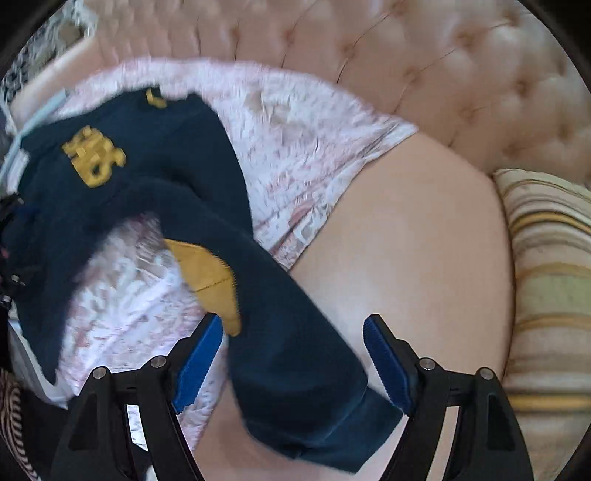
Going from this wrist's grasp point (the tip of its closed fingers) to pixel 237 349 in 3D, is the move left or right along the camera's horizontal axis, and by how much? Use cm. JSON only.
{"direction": "left", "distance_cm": 3.6}

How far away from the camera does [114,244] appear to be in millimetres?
155

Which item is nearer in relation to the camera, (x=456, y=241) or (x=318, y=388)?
(x=318, y=388)

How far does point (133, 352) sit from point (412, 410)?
183mm

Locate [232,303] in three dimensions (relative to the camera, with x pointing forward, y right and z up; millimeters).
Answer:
(143, -38, -33)

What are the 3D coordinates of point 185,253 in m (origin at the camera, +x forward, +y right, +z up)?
(0.145, -0.072, 0.000)

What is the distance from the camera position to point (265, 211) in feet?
0.684

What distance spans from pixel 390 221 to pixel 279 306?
146mm

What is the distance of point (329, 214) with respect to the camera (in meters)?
0.208

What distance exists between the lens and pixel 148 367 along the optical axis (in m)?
0.063

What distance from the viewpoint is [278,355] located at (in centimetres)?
13.2

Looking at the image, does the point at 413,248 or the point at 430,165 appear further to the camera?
the point at 430,165

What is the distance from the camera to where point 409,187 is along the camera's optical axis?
233 mm

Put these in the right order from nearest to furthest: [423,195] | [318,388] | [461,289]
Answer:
1. [318,388]
2. [461,289]
3. [423,195]

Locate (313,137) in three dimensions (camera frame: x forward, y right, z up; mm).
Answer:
(244, 28, 138)

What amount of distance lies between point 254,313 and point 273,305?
0.54 inches

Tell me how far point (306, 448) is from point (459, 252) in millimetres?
238

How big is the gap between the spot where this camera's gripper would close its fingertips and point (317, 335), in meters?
0.023

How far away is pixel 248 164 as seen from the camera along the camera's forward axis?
224 millimetres

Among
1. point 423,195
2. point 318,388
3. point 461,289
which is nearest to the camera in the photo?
point 318,388

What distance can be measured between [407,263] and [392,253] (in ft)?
0.061

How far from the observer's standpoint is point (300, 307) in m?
0.140

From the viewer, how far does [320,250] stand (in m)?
0.195

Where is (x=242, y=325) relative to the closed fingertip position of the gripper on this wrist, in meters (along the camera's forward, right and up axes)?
(0.011, -0.032, -0.010)

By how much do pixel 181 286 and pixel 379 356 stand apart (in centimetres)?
14.4

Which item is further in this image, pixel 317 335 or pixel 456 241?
pixel 456 241

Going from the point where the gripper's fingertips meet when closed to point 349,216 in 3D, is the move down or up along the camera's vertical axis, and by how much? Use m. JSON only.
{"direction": "up", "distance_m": 0.072}
